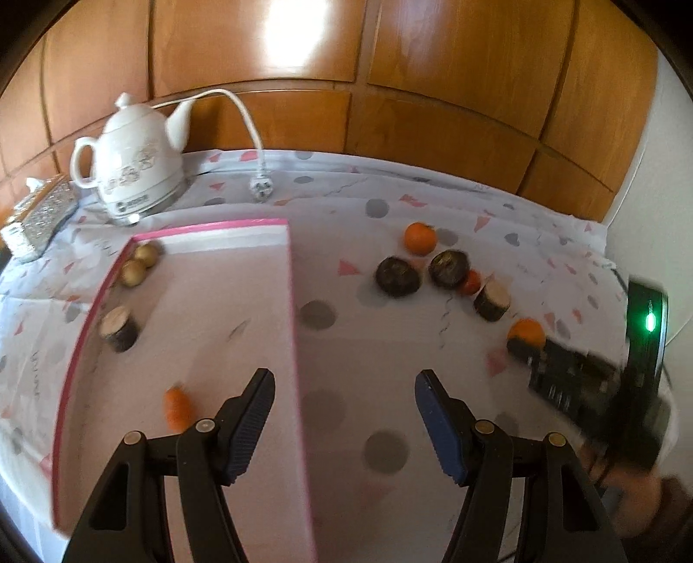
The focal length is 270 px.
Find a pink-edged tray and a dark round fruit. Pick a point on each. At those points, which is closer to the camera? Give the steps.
Pink-edged tray: at (212, 309), depth ≈ 20.4 cm
Dark round fruit: at (395, 276), depth ≈ 23.7 cm
Comparison: 20.4 < 23.7
Closer to the camera: pink-edged tray
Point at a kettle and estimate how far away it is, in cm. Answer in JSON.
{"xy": [138, 179], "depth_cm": 25.0}
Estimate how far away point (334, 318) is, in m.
0.22
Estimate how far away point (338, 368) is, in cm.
18.9
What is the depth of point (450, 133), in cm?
38.5
